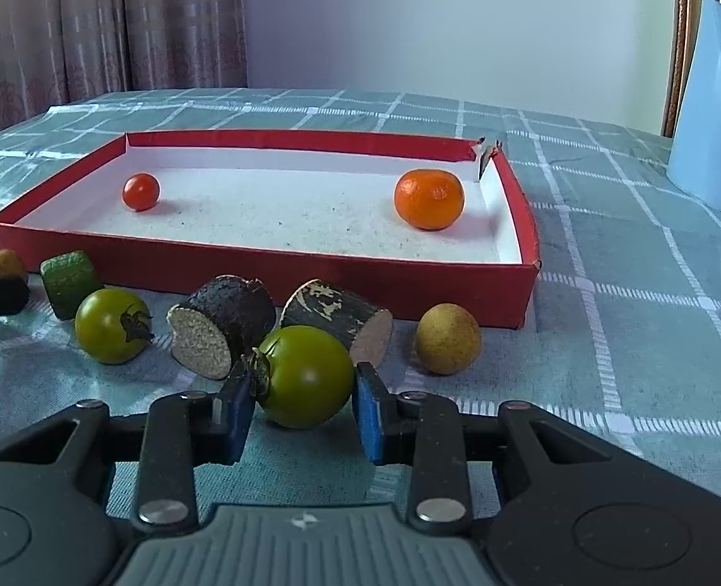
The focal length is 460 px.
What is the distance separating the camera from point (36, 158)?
0.420 metres

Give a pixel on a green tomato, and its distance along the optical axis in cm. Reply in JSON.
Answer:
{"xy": [303, 374], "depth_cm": 12.8}

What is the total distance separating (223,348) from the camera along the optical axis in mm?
172

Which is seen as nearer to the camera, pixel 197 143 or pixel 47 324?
pixel 47 324

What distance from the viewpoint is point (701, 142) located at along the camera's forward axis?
37.9cm

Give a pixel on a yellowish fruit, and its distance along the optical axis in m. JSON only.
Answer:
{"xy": [448, 337], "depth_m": 0.182}

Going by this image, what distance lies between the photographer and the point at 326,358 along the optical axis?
5.20 inches

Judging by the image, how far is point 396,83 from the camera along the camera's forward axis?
1.172m

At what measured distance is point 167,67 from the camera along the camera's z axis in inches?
41.33

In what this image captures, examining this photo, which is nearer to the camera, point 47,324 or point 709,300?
point 47,324

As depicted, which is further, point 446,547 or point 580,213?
point 580,213

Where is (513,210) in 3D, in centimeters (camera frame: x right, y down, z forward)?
(9.4, -4.9, 27.5)

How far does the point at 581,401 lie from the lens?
0.181 meters

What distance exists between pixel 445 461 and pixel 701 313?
9.82 inches

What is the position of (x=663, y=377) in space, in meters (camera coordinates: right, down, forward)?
(0.145, 0.042, 0.190)

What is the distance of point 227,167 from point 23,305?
0.232 metres

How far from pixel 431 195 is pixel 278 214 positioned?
10.2 centimetres

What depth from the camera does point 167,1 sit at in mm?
1050

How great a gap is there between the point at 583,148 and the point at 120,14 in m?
1.073
